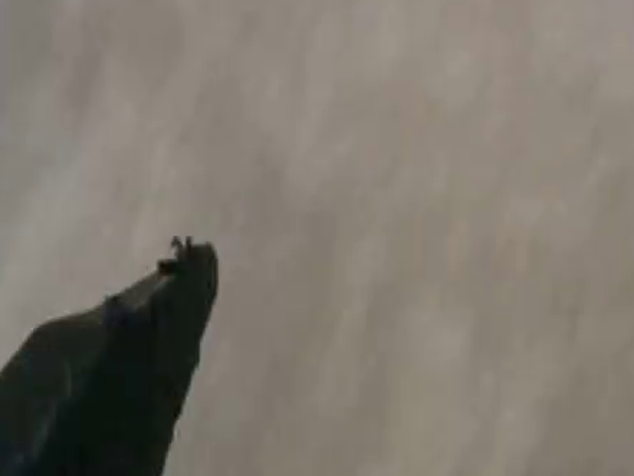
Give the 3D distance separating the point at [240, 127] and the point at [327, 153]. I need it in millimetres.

They're about 59 mm apart.

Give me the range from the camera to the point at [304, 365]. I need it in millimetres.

Looks like 426 mm.

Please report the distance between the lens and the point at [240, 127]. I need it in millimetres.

The depth is 479 mm.

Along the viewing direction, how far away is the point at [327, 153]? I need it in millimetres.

The camera is 464 mm from the point at [327, 153].

